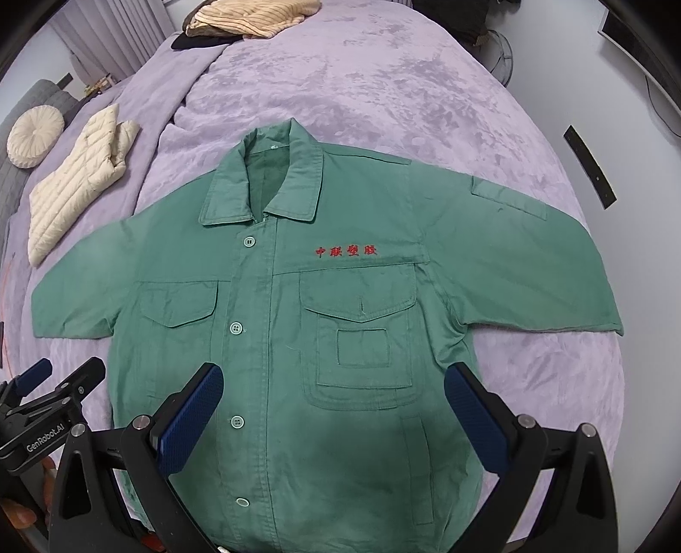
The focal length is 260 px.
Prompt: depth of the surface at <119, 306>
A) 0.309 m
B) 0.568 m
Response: A)

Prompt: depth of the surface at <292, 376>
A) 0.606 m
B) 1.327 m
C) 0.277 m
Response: C)

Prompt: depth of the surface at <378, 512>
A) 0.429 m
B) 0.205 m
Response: B)

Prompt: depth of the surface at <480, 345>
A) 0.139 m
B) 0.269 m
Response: B)

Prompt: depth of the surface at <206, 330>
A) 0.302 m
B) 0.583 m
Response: A)

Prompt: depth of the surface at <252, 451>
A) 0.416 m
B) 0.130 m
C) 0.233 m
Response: C)

